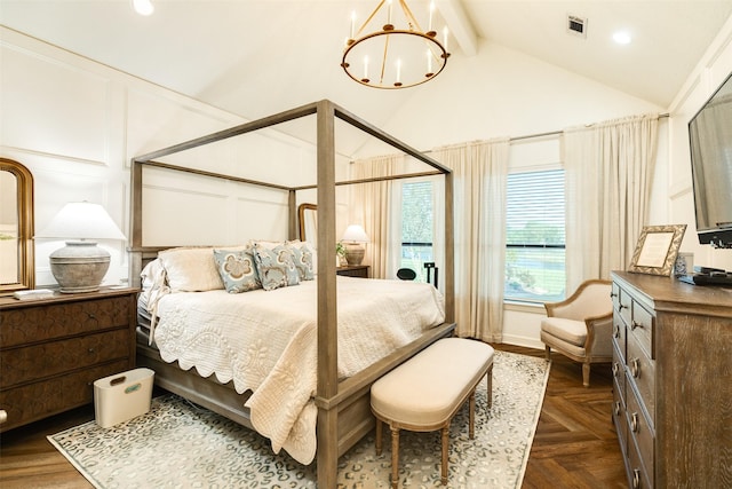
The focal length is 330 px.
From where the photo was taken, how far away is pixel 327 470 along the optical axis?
1475 millimetres

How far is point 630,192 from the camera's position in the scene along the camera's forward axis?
3148mm

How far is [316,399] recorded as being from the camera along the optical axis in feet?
4.92

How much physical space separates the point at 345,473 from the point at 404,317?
39.3 inches

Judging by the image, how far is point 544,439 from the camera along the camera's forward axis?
1.98m

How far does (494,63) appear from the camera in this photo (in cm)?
395

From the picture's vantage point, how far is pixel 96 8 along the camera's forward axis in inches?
87.5

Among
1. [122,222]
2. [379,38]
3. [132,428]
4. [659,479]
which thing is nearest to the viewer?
[659,479]

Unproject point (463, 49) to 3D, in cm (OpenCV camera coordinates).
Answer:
(118, -234, 391)

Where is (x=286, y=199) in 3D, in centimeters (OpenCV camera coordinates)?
(-100, -56, 411)

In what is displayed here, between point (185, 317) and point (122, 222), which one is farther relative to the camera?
point (122, 222)

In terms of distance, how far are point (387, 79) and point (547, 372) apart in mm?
3736

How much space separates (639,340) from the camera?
4.27 ft

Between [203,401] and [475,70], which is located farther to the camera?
[475,70]

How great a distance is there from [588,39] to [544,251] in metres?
2.07

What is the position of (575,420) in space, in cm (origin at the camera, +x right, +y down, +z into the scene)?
(141, 118, 218)

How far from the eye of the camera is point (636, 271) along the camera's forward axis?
1.94 m

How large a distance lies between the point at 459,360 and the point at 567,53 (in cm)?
311

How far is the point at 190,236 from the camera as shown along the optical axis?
124 inches

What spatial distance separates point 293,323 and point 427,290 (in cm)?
138

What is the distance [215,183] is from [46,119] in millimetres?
1301

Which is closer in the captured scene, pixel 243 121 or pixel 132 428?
pixel 132 428

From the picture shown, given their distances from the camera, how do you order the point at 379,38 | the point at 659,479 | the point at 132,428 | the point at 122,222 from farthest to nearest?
the point at 379,38 → the point at 122,222 → the point at 132,428 → the point at 659,479
